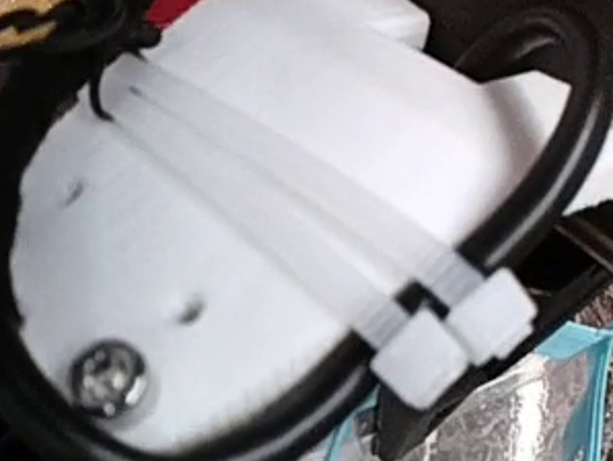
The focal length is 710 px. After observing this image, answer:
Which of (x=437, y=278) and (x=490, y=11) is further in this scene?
(x=490, y=11)

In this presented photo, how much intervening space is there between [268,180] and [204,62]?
1.8cm

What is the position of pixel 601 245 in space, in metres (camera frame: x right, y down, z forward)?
(0.037, 0.001, 0.083)

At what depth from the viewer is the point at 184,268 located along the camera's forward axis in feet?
0.20

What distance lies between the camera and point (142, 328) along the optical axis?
0.06 m

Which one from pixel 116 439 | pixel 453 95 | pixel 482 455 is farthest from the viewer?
pixel 482 455

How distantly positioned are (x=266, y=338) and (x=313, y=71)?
30mm

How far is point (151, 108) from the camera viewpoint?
2.75 inches

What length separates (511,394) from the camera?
12.41 inches

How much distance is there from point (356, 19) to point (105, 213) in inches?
1.62

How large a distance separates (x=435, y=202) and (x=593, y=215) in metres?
0.03

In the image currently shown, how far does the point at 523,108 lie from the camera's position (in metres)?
0.07

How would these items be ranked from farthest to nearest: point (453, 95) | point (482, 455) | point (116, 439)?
1. point (482, 455)
2. point (453, 95)
3. point (116, 439)

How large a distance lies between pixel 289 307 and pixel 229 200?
1.2cm

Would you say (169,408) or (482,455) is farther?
(482,455)

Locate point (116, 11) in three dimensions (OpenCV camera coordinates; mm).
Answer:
(-19, -24, 71)

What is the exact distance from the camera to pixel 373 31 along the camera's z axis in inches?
3.17

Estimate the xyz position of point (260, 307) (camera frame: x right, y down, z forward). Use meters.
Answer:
(-0.004, 0.006, 0.057)

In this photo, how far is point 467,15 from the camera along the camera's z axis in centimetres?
9.0

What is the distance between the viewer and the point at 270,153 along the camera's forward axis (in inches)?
2.52

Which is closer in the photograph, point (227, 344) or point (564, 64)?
point (227, 344)

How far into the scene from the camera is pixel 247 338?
0.182 ft

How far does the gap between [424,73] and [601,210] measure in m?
0.03
